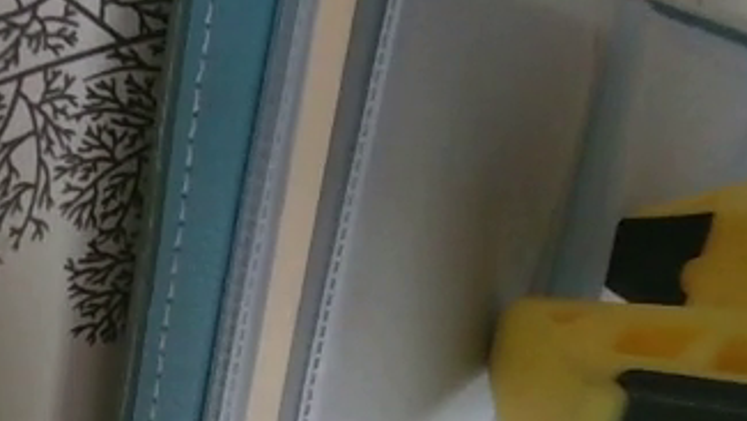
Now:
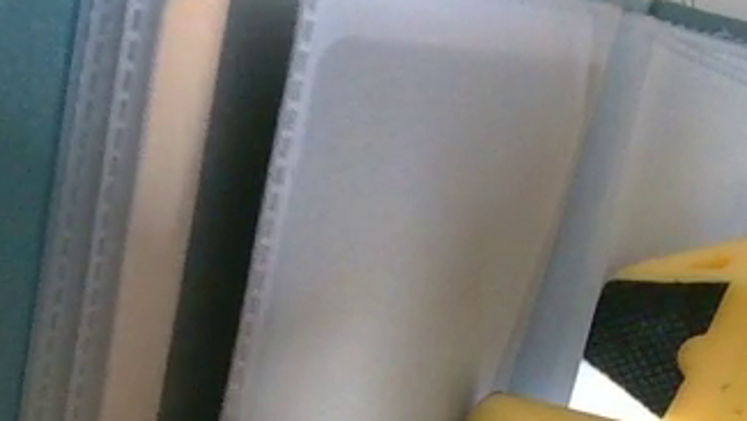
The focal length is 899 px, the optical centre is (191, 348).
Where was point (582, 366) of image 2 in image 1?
[604, 294]
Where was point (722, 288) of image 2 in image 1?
[710, 217]
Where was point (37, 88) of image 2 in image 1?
out of view
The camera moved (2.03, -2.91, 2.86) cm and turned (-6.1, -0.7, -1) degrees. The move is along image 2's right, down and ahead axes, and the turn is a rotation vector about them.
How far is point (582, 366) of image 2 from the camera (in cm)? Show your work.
Match in image 1: (604, 294)
Lens distortion: small
With the camera's turn undone = (604, 294) rotated by (6.1, 0.7, 1) degrees = (624, 204)
Disparity in y = 204 - 366 = -162 px
Pixels from centre = 204 - 348 = -144 px
Depth = (focal length * move down - pixels from centre * move ahead) / disparity = (899 * (-2.91) - (-144) * 2.86) / (-162) = (-2616.09 - (-411.84)) / (-162) = -2204.25 / (-162) = 13.6 cm
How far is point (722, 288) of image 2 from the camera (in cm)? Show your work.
Match in image 1: (710, 217)
Lens distortion: small
With the camera's turn undone = (710, 217) rotated by (6.1, 0.7, 1) degrees = (739, 126)
Disparity in y = 126 - 288 = -162 px
Pixels from centre = 126 - 348 = -222 px
Depth = (focal length * move down - pixels from centre * move ahead) / disparity = (899 * (-2.91) - (-222) * 2.86) / (-162) = (-2616.09 - (-634.92)) / (-162) = -1981.17 / (-162) = 12.2 cm
